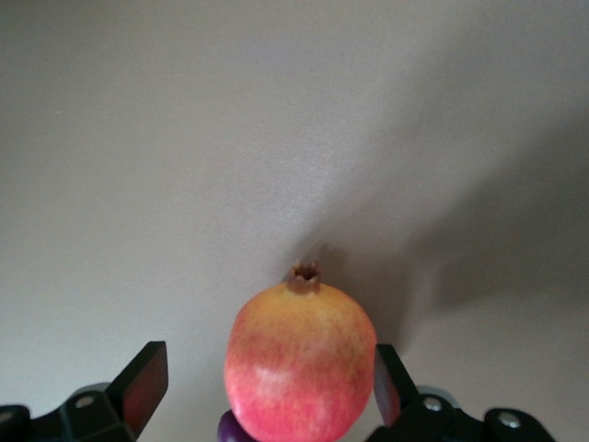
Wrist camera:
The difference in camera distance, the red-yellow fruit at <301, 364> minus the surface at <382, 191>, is -3.9 centimetres.
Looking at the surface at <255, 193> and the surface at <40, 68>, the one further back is the surface at <40, 68>.
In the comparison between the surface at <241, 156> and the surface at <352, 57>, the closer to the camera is the surface at <352, 57>.
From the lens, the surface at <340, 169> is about 18.9 centimetres away.
